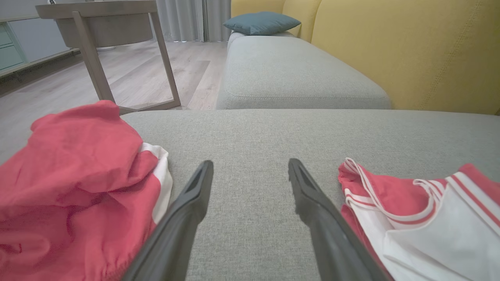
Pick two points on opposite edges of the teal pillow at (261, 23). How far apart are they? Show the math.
True size ≈ 65.5 cm
Opposite edges: (223, 23), (300, 23)
Apparent size = 300 - 223 = 77 px
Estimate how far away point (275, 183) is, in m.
0.226
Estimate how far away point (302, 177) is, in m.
0.089
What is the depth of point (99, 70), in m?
0.732
